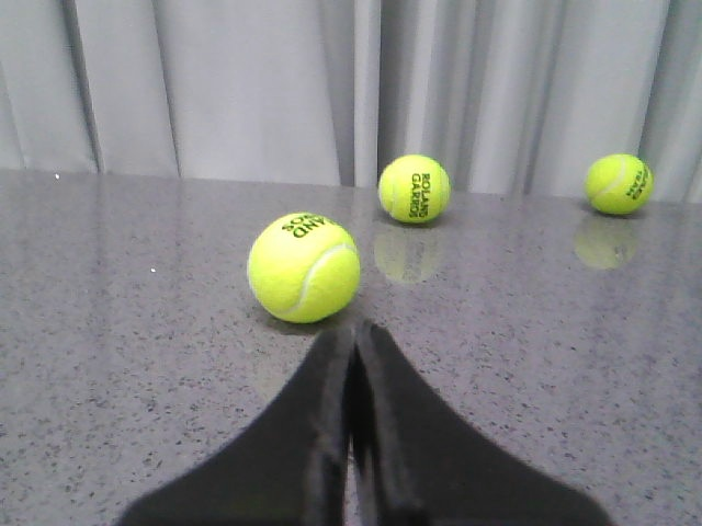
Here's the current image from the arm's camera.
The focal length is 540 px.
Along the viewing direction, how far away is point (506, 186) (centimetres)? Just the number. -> 65.7
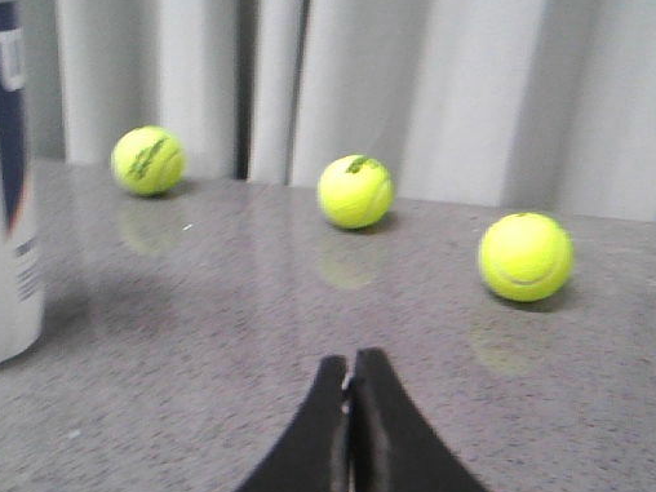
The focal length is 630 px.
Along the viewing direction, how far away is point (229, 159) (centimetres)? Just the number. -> 71.8
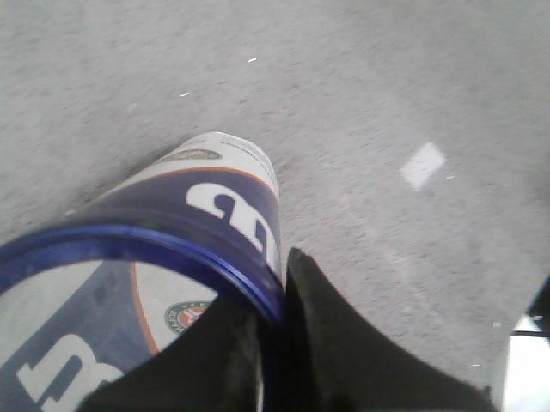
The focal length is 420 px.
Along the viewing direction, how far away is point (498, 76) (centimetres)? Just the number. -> 48.7
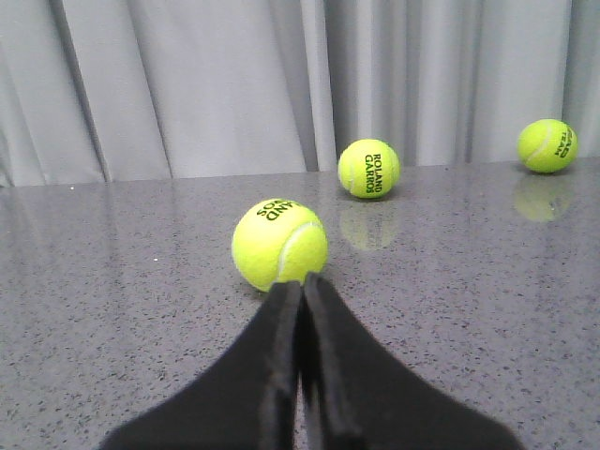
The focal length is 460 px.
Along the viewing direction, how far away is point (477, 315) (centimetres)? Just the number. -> 29.2
